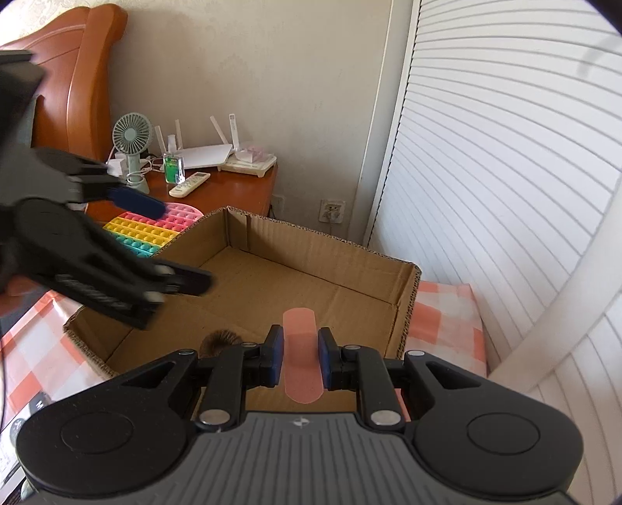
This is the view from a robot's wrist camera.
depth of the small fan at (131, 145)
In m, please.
0.552 m or so.

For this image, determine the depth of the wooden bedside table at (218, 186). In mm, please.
That's 681 mm.

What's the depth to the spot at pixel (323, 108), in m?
I'd estimate 0.772 m.

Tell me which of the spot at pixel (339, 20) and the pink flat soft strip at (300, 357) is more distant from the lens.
The spot at pixel (339, 20), by depth.

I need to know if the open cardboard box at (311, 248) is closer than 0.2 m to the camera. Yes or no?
No

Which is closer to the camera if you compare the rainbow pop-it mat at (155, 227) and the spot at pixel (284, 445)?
The closer one is the spot at pixel (284, 445).

